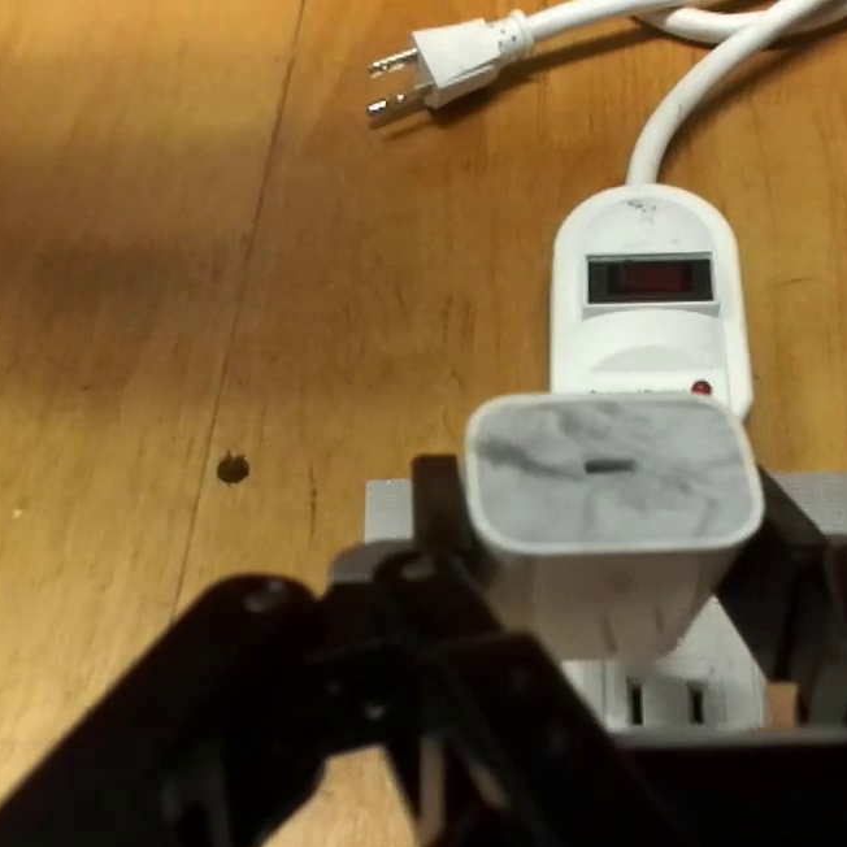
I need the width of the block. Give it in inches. approx. 1.6 inches
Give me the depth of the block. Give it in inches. approx. 5.6 inches
